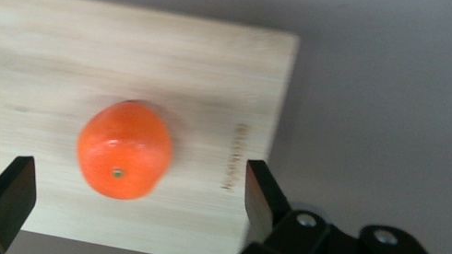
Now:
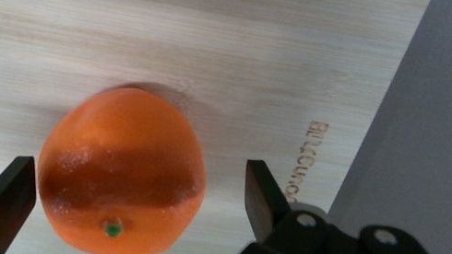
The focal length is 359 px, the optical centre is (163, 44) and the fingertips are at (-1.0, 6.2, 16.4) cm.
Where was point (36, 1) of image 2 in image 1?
[77, 53]
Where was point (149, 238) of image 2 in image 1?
[138, 182]
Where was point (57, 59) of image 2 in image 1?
[87, 86]
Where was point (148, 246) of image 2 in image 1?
[138, 187]
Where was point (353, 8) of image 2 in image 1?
[252, 56]
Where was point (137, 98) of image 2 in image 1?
[132, 106]
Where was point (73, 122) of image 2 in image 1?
[96, 119]
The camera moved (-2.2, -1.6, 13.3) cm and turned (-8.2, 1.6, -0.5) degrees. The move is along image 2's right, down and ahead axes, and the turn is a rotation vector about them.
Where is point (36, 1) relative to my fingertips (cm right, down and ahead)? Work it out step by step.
In image 1: (77, 53)
Lens distortion: small
With the camera's turn undone = (77, 53) rotated by (8.2, -1.6, 0.5) degrees = (66, 0)
Shift in x = 66 − 36 = 30 px
Pixels from centre = 66 − 163 = -97 px
Depth = (focal length × move right − pixels from centre × move ahead) ÷ shift = (359 × (-2.2) − (-97) × 13.3) ÷ 30 = (-789.8 − (-1290.1)) ÷ 30 = 500.3 ÷ 30 = 16.7 cm
Right of the camera = (x − centre x) × depth ÷ focal length = (36 − 163) × 16.7 ÷ 359 = -5.9 cm
Down from the camera = (y − centre y) × depth ÷ focal length = (1 − 44) × 16.7 ÷ 359 = -2.0 cm
From the fingertips = (right, down, depth) − fingertips = (-5.9, -2.0, 16.7) − (-1.0, 6.2, 16.4) = (-4.9, -8.2, 0.3) cm
Between the fingers? no
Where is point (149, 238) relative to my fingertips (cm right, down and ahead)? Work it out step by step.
In image 1: (138, 182)
Lens distortion: small
With the camera's turn undone = (138, 182) rotated by (8.2, -1.6, 0.5) degrees = (128, 126)
Shift in y = 126 − 238 = -112 px
Pixels from centre = 126 − 44 = 82 px
Depth = (focal length × move down − pixels from centre × move ahead) ÷ shift = (359 × (-1.6) − 82 × 13.3) ÷ (-112) = (-574.4 − 1090.6) ÷ (-112) = -1665 ÷ (-112) = 14.9 cm
Right of the camera = (x − centre x) × depth ÷ focal length = (149 − 163) × 14.9 ÷ 359 = -0.6 cm
Down from the camera = (y − centre y) × depth ÷ focal length = (238 − 44) × 14.9 ÷ 359 = 8.1 cm
From the fingertips = (right, down, depth) − fingertips = (-0.6, 8.1, 14.9) − (-1.0, 6.2, 16.4) = (0.4, 1.9, -1.5) cm
Between the fingers? maybe
